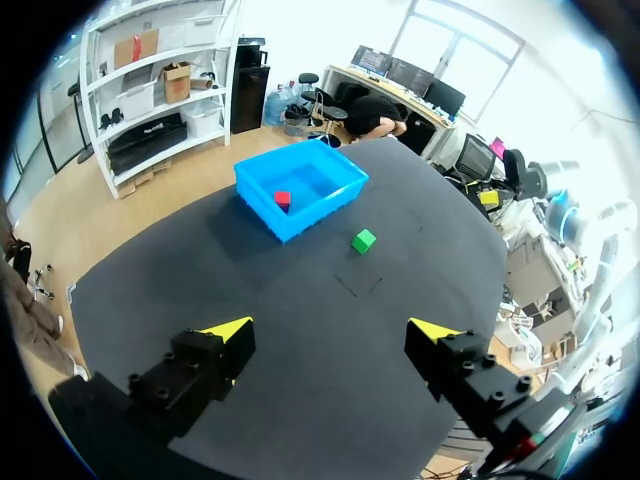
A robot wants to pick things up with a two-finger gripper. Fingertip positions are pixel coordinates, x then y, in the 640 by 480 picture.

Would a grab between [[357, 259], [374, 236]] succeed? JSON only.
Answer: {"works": true}

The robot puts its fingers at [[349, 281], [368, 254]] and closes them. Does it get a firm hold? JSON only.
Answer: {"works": false, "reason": "finger_hits_object"}

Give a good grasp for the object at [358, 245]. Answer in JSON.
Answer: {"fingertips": [[352, 235], [372, 252]]}

